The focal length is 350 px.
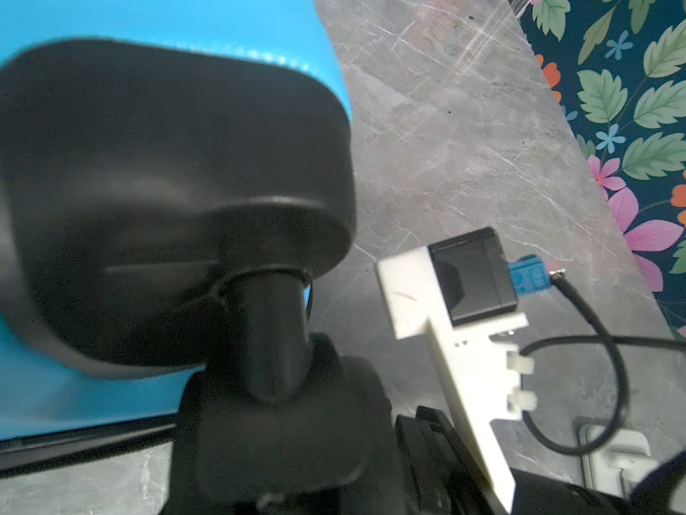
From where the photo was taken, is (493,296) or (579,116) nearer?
(493,296)

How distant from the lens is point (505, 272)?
0.138 meters

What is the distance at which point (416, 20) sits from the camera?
48.2cm

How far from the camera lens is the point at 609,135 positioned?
1.585 ft

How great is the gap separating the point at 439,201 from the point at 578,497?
0.916 ft

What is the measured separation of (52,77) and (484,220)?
399 millimetres

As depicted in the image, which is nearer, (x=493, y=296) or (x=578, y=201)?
(x=493, y=296)

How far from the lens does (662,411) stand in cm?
38.5

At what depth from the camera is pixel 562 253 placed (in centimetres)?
42.3

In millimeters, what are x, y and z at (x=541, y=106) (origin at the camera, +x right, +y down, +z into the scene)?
(259, -186, 510)

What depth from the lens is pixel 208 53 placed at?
55 mm

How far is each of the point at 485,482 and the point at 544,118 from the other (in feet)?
1.640

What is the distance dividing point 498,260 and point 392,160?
0.852ft

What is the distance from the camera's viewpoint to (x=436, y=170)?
0.398m

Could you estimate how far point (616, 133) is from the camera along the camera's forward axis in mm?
477

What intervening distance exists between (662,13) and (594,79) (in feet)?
0.238

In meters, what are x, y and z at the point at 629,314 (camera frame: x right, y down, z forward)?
(0.311, 0.061, 0.424)

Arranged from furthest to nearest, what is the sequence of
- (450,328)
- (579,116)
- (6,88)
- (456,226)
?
(579,116)
(456,226)
(450,328)
(6,88)

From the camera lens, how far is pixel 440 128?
0.423m

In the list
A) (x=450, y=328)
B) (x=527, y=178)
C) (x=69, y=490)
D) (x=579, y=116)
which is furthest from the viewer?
(x=579, y=116)

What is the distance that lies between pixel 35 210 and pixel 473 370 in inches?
5.45

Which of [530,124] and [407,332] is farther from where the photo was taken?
[530,124]

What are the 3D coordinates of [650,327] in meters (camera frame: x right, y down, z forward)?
(0.335, 0.074, 0.427)
